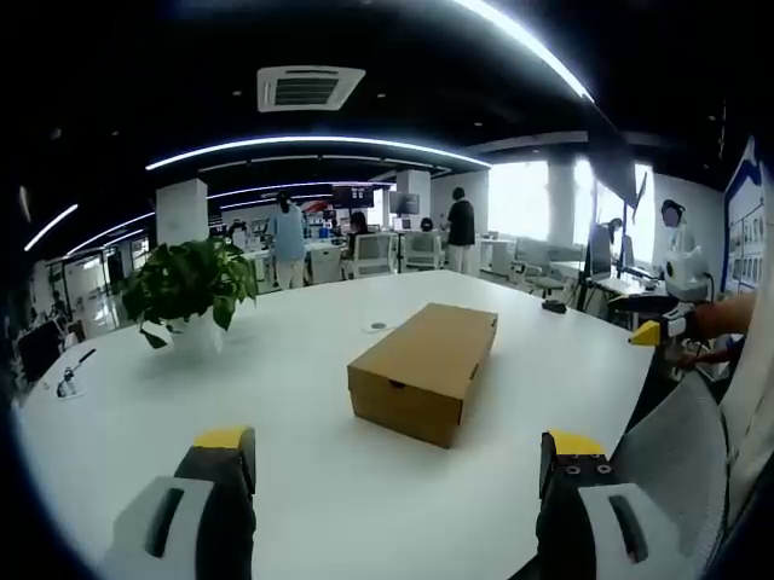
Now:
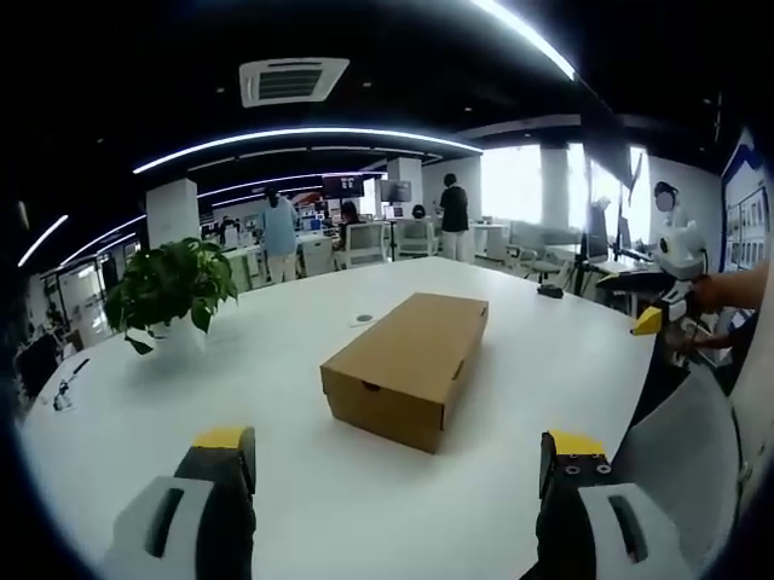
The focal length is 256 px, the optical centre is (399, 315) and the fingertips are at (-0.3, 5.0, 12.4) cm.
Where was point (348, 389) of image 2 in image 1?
[373, 387]
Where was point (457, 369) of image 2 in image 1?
[473, 371]
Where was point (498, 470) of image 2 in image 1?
[506, 465]
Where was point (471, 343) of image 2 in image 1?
[483, 350]
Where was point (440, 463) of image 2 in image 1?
[453, 457]
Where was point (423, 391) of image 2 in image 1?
[444, 389]
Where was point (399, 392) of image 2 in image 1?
[422, 389]
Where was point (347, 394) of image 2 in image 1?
[371, 391]
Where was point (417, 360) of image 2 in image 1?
[437, 363]
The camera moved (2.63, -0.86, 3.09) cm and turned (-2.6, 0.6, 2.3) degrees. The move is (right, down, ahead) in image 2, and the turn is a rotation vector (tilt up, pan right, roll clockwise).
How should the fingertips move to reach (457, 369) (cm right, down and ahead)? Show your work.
In image 1: (473, 371)
Lens distortion: too large to triangulate
Depth ≈ 28.1 cm
Right of the camera ≈ 6.7 cm
Down from the camera ≈ 6.1 cm
From the fingertips = (right, down, depth) − fingertips = (6.7, 6.1, 28.1) − (-0.3, 5.0, 12.4) = (7.0, 1.1, 15.7) cm
Would closing now pinch that exact spot? no
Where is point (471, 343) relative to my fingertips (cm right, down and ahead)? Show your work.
In image 1: (483, 350)
Lens distortion: too large to triangulate
Depth ≈ 33.5 cm
Right of the camera ≈ 9.7 cm
Down from the camera ≈ 3.8 cm
From the fingertips = (right, down, depth) − fingertips = (9.7, 3.8, 33.5) − (-0.3, 5.0, 12.4) = (10.0, -1.2, 21.1) cm
Would closing now pinch that exact spot? no
